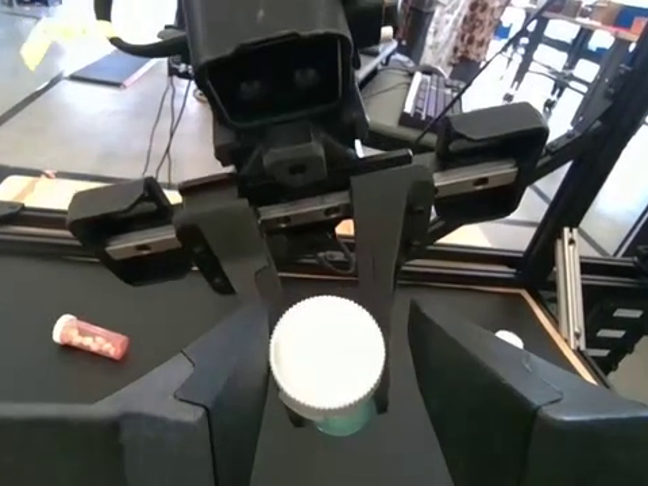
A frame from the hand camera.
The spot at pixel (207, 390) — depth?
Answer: 61 millimetres
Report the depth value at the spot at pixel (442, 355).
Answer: 86 millimetres
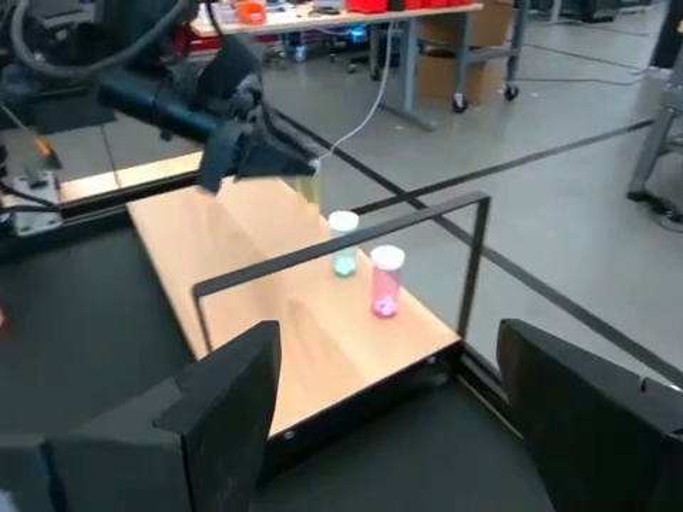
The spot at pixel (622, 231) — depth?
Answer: 2131 millimetres
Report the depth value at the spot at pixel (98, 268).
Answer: 545 millimetres
